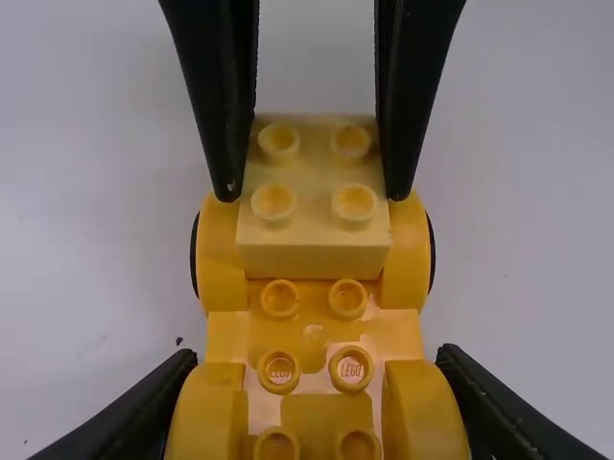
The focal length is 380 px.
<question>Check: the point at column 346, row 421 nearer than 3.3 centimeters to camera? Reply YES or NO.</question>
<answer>NO</answer>
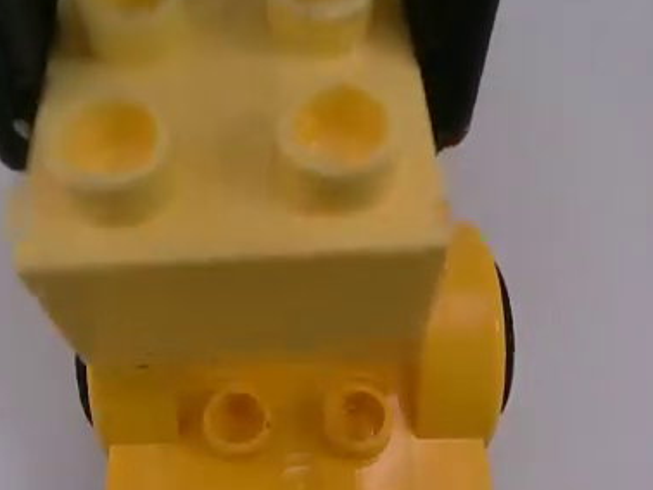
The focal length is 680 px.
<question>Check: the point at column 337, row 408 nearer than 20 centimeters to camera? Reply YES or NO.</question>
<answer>YES</answer>
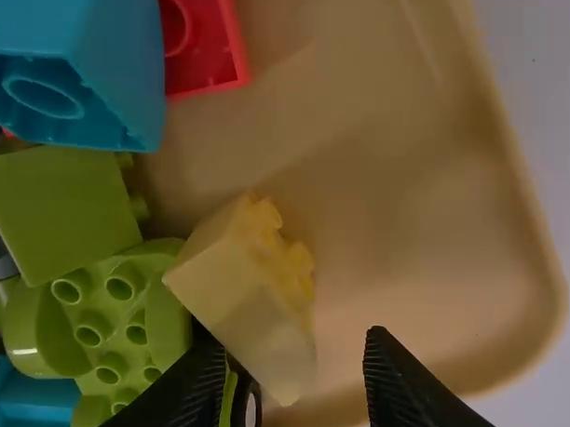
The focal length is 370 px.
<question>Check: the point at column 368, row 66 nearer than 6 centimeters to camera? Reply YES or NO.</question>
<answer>NO</answer>
